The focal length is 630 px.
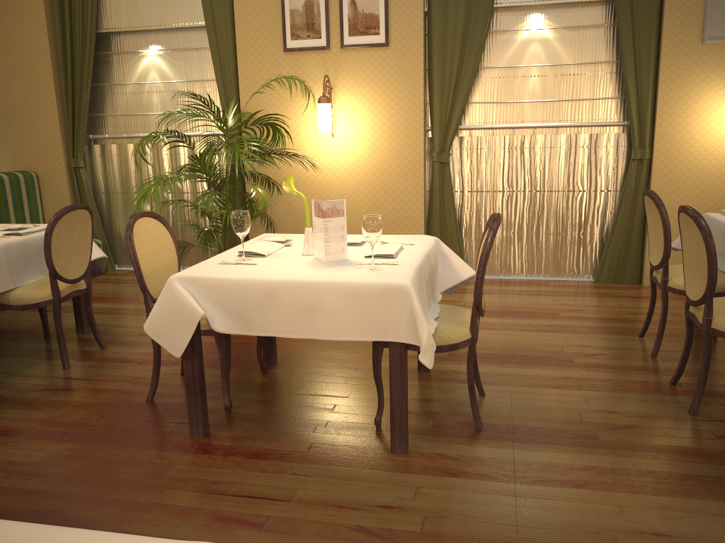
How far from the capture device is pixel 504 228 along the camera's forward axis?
5.57 metres

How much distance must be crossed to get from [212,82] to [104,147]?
1.31 metres

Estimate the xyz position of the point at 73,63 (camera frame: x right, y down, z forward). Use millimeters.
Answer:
(-2726, -1970, 5933)

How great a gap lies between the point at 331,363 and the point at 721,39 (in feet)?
12.6

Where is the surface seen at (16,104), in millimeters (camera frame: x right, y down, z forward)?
(-3362, -1628, 6104)

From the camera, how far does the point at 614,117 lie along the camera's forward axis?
17.2 ft

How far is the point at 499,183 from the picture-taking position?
5.51 m

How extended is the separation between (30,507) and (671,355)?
3.34 metres

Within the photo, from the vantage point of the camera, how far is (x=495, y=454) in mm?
2610

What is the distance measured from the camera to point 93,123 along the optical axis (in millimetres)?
6230

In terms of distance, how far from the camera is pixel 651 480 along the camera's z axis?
7.85 ft

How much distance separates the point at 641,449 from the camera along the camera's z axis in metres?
2.62

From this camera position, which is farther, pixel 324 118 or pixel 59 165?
pixel 59 165

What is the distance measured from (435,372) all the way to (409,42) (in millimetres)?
3016

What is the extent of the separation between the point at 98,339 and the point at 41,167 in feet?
9.98

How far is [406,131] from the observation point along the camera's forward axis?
17.7 ft

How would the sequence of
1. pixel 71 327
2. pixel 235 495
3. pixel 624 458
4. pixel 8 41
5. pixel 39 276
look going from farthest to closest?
pixel 8 41 → pixel 71 327 → pixel 39 276 → pixel 624 458 → pixel 235 495

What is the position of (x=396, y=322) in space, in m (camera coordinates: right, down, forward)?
(0.13, 0.20, 2.47)

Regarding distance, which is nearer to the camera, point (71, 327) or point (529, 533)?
point (529, 533)

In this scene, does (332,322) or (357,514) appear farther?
(332,322)

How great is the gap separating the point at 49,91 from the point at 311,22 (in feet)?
8.79

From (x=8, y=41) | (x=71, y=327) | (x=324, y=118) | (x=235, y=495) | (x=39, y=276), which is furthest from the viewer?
(x=8, y=41)

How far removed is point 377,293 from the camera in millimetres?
2445
